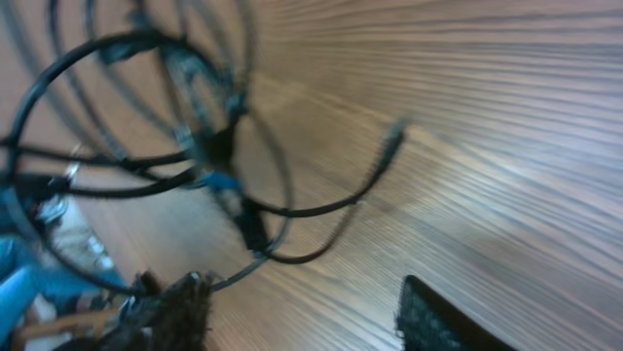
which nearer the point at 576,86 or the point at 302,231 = The point at 576,86
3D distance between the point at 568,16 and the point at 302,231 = 287 millimetres
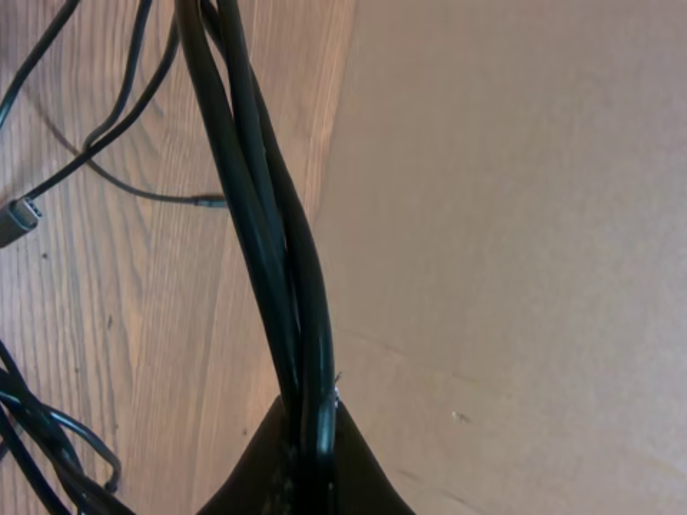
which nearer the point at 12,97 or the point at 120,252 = The point at 12,97
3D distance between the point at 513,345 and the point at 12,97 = 480 millimetres
